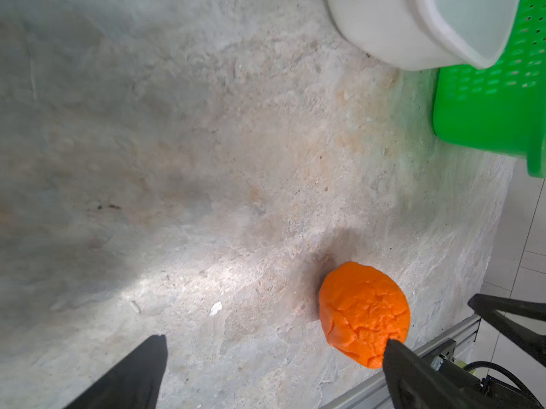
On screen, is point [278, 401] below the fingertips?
yes
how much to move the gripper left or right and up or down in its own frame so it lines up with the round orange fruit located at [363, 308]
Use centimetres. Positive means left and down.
-6.2, 4.8
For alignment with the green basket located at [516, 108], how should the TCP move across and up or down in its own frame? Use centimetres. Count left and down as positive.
-19.7, -7.0
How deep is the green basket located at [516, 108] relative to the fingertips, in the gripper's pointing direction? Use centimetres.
14.6
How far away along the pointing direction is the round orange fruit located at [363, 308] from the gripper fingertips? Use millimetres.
58
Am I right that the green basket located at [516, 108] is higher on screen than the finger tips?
yes
